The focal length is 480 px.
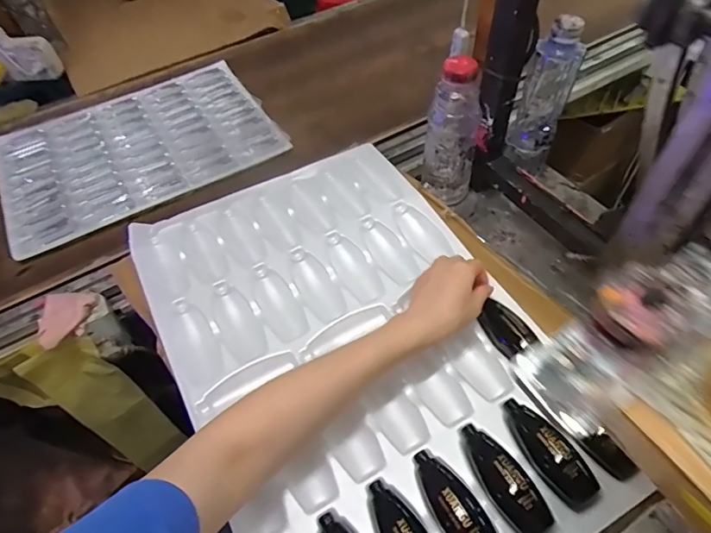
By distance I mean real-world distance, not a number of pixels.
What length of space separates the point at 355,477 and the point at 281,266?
260 millimetres

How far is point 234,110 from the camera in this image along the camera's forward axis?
91.7cm

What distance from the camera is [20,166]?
2.861 ft

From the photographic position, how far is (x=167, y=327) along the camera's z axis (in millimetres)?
557

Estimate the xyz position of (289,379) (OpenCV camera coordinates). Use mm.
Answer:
(-56, 95, 406)

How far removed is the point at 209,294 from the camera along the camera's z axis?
0.575 m

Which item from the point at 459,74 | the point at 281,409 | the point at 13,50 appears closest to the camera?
the point at 281,409

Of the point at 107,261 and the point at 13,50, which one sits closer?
the point at 107,261

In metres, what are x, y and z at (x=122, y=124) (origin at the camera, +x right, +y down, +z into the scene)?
(-0.446, -0.271, 0.921)

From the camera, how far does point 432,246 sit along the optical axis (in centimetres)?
60.8

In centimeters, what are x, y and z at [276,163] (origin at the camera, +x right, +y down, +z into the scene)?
(-14.0, -18.3, 85.6)

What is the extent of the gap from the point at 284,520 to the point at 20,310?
0.504 metres

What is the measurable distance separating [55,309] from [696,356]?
28.55 inches

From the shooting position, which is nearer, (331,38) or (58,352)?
(58,352)

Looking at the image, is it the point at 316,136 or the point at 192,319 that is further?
the point at 316,136

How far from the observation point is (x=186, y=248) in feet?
2.021

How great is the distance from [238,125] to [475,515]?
74.8cm

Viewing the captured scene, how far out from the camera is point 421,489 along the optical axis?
43.4 cm

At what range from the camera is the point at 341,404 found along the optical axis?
417mm

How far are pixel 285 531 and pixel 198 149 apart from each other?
65.4 cm

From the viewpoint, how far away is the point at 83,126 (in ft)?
3.047

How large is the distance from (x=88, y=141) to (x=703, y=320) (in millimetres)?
996

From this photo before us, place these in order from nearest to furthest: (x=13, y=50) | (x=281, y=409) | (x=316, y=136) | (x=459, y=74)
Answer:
(x=281, y=409) → (x=459, y=74) → (x=316, y=136) → (x=13, y=50)
